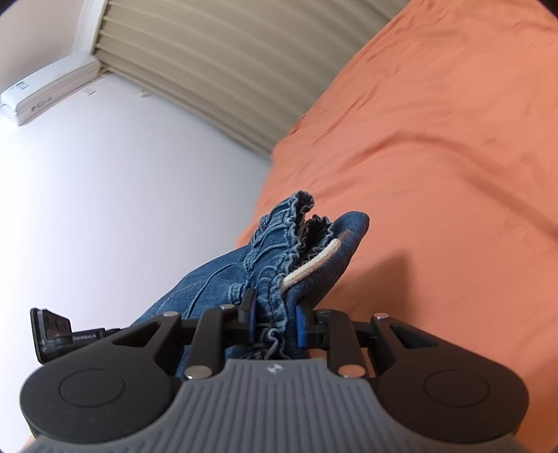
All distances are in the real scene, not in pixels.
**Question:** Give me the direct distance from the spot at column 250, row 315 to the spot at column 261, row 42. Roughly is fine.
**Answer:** approx. 1593 mm

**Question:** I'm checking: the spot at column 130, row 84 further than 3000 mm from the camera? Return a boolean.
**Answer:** false

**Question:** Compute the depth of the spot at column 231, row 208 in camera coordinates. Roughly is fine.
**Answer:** approx. 1461 mm

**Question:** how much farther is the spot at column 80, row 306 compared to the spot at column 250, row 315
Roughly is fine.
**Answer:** approx. 714 mm

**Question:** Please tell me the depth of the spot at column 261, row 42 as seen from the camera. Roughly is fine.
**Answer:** approx. 1180 mm

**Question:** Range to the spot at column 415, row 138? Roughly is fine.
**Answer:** approx. 309 mm

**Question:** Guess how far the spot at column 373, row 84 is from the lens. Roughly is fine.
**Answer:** approx. 533 mm

